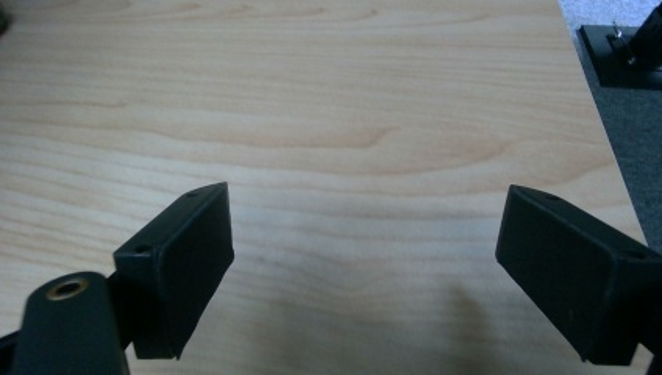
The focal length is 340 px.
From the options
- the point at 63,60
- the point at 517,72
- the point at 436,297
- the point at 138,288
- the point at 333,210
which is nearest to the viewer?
the point at 138,288

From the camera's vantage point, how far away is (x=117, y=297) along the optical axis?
65 mm

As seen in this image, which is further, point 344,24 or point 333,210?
point 344,24

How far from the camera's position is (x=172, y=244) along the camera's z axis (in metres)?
0.067

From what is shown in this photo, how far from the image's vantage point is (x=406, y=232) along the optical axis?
12.6 centimetres

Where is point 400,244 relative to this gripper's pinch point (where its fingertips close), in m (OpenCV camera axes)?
(0.017, 0.012, 0.011)

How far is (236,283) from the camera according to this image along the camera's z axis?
11.9cm

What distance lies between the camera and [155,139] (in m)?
0.159

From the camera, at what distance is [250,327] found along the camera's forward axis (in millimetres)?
111

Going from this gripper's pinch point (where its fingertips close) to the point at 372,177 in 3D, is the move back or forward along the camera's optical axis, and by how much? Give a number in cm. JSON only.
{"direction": "forward", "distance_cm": 2.8}

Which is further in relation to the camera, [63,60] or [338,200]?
[63,60]

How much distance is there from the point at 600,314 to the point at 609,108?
1342 millimetres

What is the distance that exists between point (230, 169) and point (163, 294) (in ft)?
0.286

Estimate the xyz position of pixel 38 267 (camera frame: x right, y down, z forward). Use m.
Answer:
(-0.110, 0.030, 0.126)

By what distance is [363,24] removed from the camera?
0.661 ft

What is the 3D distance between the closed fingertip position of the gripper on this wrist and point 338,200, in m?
0.024

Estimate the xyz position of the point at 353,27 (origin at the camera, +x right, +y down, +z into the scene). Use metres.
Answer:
(0.014, -0.095, 0.200)

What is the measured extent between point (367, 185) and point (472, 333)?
0.064 meters

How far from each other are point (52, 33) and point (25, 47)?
0.69 inches

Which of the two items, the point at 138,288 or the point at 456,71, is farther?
the point at 456,71

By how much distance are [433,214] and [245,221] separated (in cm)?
7.2

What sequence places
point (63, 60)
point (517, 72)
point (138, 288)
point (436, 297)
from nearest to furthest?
point (138, 288), point (436, 297), point (517, 72), point (63, 60)

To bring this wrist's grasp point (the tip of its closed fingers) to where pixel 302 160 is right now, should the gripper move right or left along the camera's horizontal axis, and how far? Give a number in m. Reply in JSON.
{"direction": "left", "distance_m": 0.021}

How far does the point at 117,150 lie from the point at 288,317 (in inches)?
4.44

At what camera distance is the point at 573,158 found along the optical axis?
14.0 centimetres

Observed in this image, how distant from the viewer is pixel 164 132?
161 mm

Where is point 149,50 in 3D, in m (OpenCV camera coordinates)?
(-0.107, -0.081, 0.199)
